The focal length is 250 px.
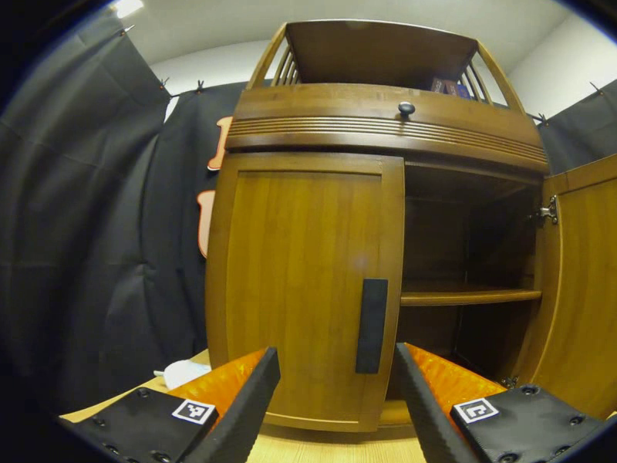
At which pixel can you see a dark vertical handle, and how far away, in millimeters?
(372,325), 280 millimeters

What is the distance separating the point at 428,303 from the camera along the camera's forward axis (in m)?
0.319

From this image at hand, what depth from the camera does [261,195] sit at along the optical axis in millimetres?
356

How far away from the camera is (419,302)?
1.053ft

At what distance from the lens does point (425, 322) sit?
2.067 ft

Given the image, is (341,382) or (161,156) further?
(161,156)

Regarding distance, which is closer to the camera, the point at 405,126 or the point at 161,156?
the point at 405,126

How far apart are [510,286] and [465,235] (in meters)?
0.279

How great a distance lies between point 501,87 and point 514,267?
47.8 cm

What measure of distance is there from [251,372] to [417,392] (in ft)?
0.285

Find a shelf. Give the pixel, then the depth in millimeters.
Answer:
(468,294), 328 millimeters

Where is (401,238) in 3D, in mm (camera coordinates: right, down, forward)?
(128, 11, 323)

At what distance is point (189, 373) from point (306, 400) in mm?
311

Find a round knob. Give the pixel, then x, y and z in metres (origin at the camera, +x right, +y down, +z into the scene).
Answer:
(406, 108), at (0.148, -0.221, 0.319)

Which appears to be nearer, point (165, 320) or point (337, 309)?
point (337, 309)

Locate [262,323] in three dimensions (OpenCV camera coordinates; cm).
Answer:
(-6.9, 15.1, 33.2)

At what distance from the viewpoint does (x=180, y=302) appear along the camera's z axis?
0.931 m

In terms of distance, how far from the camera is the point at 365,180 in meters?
0.339

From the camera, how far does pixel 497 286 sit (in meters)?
0.429

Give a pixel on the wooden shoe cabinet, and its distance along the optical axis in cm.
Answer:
(379,122), 34.4 cm

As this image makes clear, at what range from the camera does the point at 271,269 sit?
13.39 inches
